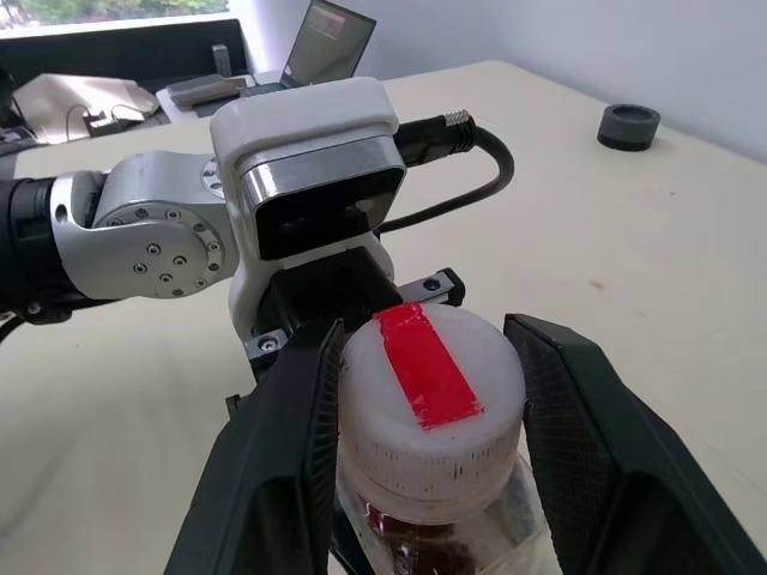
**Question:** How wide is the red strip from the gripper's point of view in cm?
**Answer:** Around 1.2 cm.

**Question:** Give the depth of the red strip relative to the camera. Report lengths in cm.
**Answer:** Around 9.0 cm.

